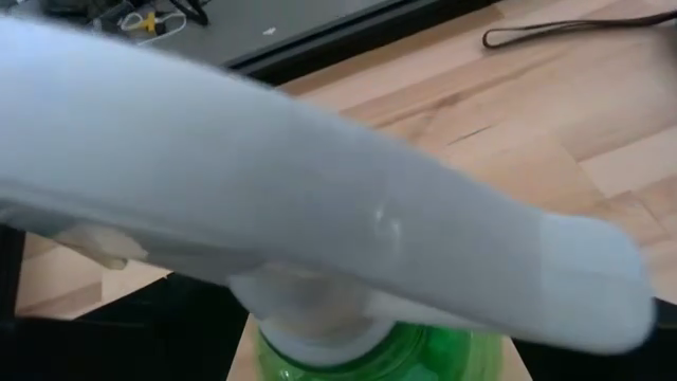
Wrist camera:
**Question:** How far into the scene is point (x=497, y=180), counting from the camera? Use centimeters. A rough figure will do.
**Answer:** about 18cm

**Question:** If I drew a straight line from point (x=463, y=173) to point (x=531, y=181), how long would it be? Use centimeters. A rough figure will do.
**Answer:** about 3cm

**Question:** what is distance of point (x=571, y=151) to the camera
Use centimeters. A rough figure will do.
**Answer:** about 18cm

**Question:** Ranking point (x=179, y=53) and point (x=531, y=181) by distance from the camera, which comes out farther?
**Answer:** point (x=179, y=53)

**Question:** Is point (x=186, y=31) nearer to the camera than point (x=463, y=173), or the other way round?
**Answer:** point (x=463, y=173)

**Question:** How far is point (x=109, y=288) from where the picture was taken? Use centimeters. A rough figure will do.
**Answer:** about 19cm

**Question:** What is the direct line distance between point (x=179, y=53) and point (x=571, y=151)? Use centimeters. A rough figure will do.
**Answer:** about 178cm

